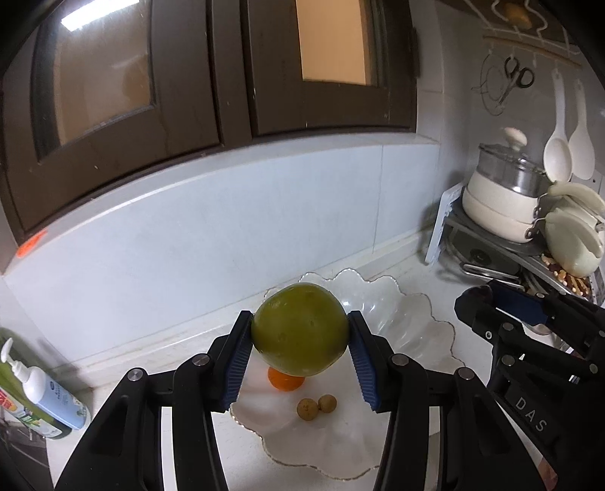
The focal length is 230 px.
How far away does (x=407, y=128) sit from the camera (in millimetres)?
400

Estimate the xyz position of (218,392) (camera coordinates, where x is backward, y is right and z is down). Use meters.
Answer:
(-0.064, -0.027, 0.045)

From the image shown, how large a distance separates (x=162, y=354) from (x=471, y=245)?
2.157 ft

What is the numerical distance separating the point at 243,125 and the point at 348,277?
0.876ft

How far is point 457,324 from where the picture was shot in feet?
1.063

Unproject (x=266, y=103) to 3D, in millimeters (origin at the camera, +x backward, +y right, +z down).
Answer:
(-261, -45, -206)

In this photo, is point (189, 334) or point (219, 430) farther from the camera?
point (189, 334)

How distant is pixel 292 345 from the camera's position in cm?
9.2

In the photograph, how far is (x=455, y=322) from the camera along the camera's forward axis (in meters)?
0.328

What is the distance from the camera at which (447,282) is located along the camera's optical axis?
1.341 feet

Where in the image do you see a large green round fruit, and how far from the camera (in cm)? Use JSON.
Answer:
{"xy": [300, 331], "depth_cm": 9.3}

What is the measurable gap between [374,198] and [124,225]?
0.353 metres

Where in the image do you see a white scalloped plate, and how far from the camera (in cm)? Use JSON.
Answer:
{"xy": [408, 325], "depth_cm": 29.8}

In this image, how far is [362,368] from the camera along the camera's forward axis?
84mm

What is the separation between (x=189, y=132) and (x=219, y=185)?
9.5 centimetres

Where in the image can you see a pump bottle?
(42, 393)

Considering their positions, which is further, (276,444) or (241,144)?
(241,144)

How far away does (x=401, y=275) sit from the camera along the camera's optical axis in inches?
17.21

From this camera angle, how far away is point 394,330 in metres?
0.311

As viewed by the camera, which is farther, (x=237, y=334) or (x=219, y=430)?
(x=219, y=430)

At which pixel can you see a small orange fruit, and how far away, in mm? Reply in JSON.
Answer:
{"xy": [286, 382], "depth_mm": 250}
